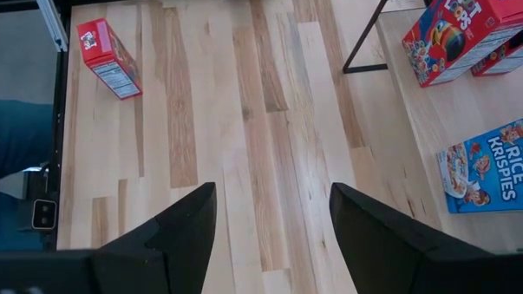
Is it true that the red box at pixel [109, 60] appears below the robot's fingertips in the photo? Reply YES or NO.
NO
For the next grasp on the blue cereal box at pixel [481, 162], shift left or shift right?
right
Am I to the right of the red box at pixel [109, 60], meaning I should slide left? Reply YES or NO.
YES
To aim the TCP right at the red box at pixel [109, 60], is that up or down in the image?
up
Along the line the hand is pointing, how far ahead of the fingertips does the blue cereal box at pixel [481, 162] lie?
14.8 cm
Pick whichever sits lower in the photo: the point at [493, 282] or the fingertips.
the point at [493, 282]
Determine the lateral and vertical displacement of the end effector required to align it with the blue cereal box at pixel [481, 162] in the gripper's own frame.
21.3 cm right / 5.1 cm down
